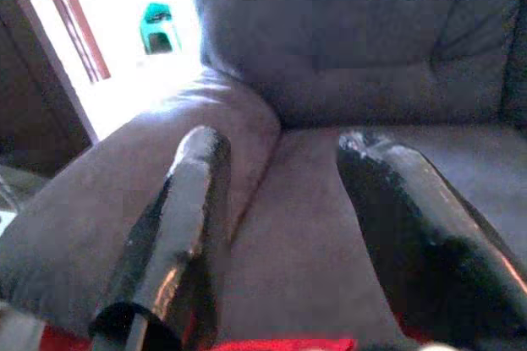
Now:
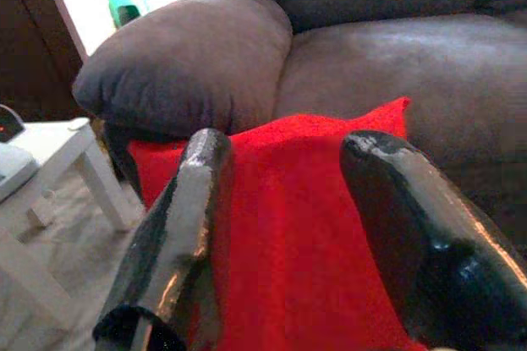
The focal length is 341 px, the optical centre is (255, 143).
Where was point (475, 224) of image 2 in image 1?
on the gripper
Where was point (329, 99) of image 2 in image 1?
[274, 283]
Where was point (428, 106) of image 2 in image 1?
[385, 327]
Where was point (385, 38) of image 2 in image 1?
hidden
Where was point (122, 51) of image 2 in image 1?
[27, 237]
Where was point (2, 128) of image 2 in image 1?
out of view
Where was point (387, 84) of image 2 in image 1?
[345, 273]
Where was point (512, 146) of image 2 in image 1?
out of view
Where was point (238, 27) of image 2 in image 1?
hidden
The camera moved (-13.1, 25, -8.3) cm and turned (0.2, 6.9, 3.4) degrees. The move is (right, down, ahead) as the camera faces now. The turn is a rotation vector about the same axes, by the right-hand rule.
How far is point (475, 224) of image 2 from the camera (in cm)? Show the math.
Match in image 1: it moves with the camera, so can't triangulate
Depth by eye: about 5.8 cm
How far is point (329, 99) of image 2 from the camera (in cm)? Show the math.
Match in image 1: (274, 283)
Lens distortion: small
Without the rotation = (274, 283) rotated by (-0.2, -6.9, -3.4) degrees = (241, 284)
Parallax in y = 284 - 99 = 185 px
Pixels from centre = 284 - 143 = 141 px
Depth = (focal length * move down - pixels from centre * move ahead) / parallax = (341 * 25 - 141 * (-8.3)) / 185 = (8525 - (-1170.3)) / 185 = 9695.3 / 185 = 52.4 cm
